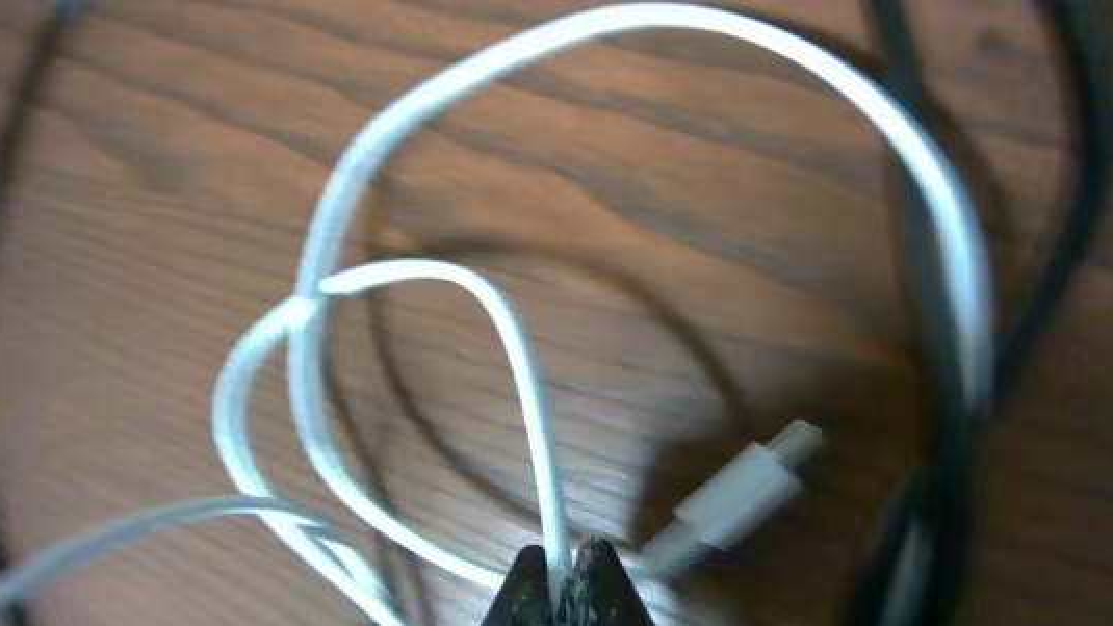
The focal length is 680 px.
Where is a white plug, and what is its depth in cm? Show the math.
Location: (756, 485)
Edges: (653, 573), (818, 430)
Apparent size = √((818 − 653)² + (573 − 430)²) = 218 px
Real size ≈ 3.6 cm
Distance from the camera = focal length × real size ÷ apparent size = 680 × 3.6 ÷ 218 = 11.2 cm
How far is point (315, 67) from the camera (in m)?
0.15
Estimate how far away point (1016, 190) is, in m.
0.10
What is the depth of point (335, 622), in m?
0.14
